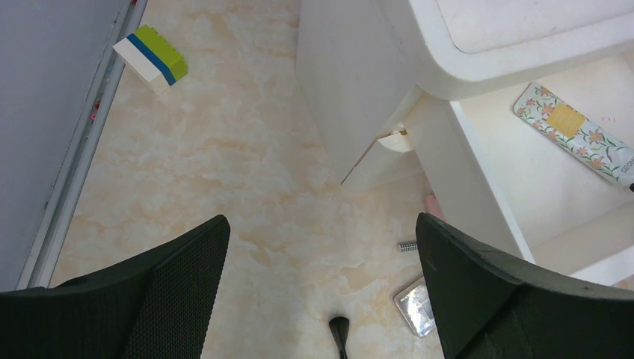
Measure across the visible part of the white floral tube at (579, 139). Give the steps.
Actual size ≈ 2.8 cm
Edge pixels: (570, 153), (592, 122)
Size in pixels = sqrt((592 - 570)^2 + (153 - 122)^2) = 38 px
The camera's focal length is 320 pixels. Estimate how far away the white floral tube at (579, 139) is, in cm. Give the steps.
Depth = focal length * actual size / size in pixels = 320 * 2.8 / 38 = 23.6 cm
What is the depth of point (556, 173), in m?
0.254
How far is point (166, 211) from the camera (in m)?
0.366
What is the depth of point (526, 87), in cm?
26.7
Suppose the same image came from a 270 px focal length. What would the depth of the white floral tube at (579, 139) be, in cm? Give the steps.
Depth = focal length * actual size / size in pixels = 270 * 2.8 / 38 = 19.9 cm
